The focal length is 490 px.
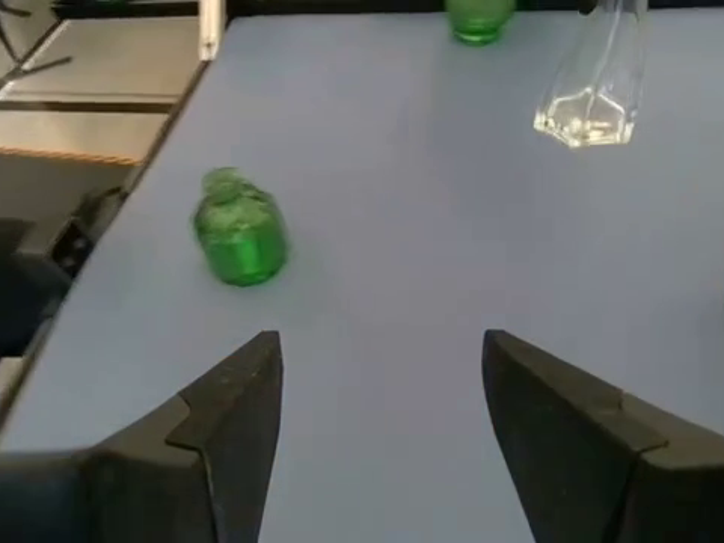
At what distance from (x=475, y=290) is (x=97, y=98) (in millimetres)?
2182

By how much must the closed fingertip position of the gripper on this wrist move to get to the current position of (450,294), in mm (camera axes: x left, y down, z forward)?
(-58, -2, 247)

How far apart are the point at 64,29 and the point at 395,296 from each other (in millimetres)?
2880

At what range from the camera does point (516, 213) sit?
1.305 ft

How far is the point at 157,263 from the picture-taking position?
391 mm

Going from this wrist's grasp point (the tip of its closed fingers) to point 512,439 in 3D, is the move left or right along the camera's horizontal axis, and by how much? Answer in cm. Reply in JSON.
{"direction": "right", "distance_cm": 2.4}

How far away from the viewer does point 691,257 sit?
1.189ft

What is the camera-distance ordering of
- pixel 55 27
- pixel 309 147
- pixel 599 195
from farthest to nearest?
pixel 55 27, pixel 309 147, pixel 599 195

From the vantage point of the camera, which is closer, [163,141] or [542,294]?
[542,294]

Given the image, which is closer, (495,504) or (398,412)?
(495,504)

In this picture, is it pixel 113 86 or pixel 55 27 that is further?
pixel 55 27

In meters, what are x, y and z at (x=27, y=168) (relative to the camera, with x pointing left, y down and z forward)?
(1.197, -0.370, 1.689)

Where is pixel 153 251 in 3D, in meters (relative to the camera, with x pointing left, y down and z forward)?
(0.173, -0.017, 0.399)

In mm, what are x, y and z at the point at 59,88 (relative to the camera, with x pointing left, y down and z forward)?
(1344, -814, 2101)

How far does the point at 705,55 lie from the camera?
1.646 feet

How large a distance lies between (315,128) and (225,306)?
210mm

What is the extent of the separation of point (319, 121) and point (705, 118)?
346mm

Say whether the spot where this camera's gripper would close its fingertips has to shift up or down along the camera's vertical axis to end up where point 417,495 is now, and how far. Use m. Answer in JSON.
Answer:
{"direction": "down", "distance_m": 0.108}

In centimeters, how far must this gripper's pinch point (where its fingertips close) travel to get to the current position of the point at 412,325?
23.7

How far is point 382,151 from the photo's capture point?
452mm

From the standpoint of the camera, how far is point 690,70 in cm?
48.9

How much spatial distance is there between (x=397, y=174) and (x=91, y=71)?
2.29 meters

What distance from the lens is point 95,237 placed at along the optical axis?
0.39 meters

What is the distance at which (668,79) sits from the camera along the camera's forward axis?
19.04 inches

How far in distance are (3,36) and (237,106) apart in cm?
269.5

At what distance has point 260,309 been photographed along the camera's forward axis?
360 mm

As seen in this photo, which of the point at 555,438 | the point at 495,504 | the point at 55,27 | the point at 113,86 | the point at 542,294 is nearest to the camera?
the point at 555,438
